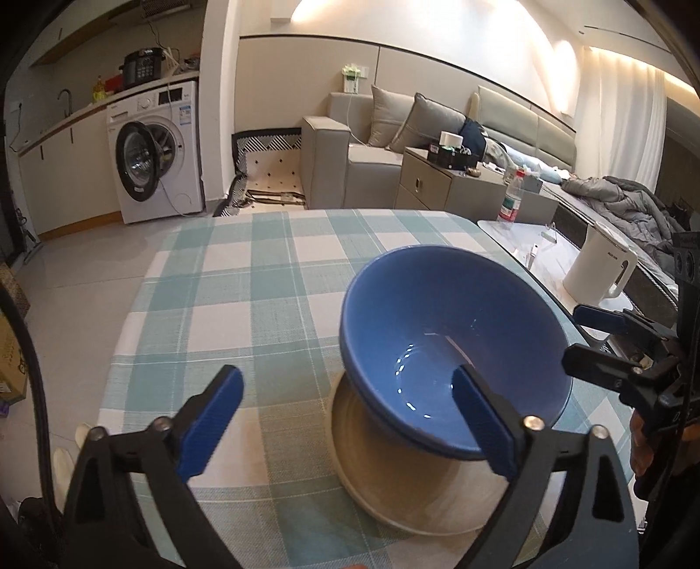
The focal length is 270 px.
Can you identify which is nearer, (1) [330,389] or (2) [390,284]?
(2) [390,284]

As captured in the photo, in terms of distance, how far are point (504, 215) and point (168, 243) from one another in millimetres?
1000

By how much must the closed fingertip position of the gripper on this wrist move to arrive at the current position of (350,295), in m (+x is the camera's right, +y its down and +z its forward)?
(0.001, -0.032, 0.030)

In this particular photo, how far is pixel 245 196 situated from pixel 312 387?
168.5cm

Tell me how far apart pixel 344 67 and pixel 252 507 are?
7.179ft

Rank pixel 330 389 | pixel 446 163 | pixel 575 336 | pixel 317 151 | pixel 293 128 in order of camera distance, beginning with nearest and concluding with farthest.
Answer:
pixel 330 389, pixel 575 336, pixel 446 163, pixel 317 151, pixel 293 128

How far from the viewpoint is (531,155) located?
2.04 meters

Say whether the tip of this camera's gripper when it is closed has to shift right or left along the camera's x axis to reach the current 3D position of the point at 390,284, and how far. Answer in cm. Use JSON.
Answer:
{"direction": "right", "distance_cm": 3.2}

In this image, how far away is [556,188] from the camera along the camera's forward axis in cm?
152.3

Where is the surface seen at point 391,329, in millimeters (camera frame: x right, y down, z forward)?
(33, 30, 199)

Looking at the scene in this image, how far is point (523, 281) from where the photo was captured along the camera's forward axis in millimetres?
189

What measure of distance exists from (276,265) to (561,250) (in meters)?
1.05

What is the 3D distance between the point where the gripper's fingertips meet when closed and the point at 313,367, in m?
0.14

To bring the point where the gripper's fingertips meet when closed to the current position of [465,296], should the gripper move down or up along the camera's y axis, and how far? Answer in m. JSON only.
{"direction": "up", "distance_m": 0.029}

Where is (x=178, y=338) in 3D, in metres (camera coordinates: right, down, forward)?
(-0.196, 0.055, 0.262)

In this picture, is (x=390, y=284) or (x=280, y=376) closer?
(x=390, y=284)

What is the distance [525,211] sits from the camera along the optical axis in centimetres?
95.7

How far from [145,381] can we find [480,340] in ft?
1.08

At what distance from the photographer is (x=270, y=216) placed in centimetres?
49.7

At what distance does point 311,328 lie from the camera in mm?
300

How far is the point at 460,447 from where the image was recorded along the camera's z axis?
9.8 cm

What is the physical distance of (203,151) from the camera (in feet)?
4.02

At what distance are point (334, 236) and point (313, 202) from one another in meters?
1.02

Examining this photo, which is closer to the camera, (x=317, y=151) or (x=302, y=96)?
(x=317, y=151)

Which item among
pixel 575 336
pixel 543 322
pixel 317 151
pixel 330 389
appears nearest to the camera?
pixel 543 322

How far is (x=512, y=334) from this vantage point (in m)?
0.19

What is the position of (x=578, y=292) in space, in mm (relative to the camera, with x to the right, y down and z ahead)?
(647, 5, 548)
